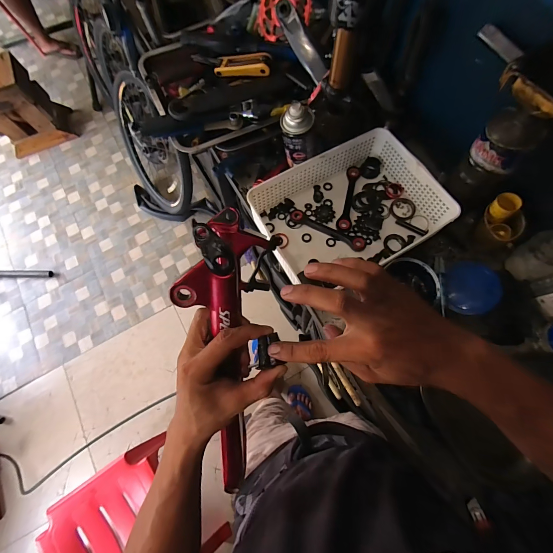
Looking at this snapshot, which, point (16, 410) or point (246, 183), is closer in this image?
point (246, 183)

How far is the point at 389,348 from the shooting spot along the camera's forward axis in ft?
0.818

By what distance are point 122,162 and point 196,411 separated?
2025 millimetres

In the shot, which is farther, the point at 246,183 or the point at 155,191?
the point at 155,191

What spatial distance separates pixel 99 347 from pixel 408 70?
1653 millimetres

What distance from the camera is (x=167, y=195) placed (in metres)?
1.698

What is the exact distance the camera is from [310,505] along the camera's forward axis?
0.307 metres

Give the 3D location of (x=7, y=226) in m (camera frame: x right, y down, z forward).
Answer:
(-1.581, -0.294, 1.717)

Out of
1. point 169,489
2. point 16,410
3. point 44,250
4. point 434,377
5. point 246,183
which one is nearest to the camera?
point 434,377

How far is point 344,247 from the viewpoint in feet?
1.930

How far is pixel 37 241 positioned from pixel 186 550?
1.944 m

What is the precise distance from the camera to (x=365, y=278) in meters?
0.247

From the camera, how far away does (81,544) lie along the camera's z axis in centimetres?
85.6

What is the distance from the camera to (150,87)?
647 mm

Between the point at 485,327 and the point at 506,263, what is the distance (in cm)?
13.9

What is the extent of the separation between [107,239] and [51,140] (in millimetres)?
812

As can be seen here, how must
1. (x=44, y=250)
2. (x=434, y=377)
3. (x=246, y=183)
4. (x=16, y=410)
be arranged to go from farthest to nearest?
(x=44, y=250), (x=16, y=410), (x=246, y=183), (x=434, y=377)

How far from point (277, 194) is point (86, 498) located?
1.063 m

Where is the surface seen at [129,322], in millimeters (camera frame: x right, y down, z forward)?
(-749, 233, 1493)

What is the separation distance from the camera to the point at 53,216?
1.743 meters

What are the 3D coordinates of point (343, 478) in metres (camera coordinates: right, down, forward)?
(0.079, 0.238, 0.346)

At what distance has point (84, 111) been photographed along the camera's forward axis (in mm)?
2005

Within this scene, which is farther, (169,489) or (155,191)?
(155,191)
